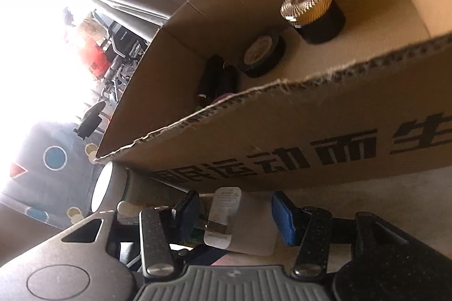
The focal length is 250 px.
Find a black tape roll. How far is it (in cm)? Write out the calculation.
Location: (265, 52)
Edge pixels: (244, 73), (281, 36)
Size in the image = sqrt((281 - 244)^2 + (73 - 36)^2) = 52 px
Actual size: about 6.2 cm
Distance = focal length * actual size / size in the image = 250 * 6.2 / 52 = 29.8 cm
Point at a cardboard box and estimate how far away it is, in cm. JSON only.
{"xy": [391, 97], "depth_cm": 7.1}
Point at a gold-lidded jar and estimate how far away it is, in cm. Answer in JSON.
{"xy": [310, 9], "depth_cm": 20.8}
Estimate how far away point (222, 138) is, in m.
0.12
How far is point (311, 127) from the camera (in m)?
0.10
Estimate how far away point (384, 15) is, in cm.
18.9
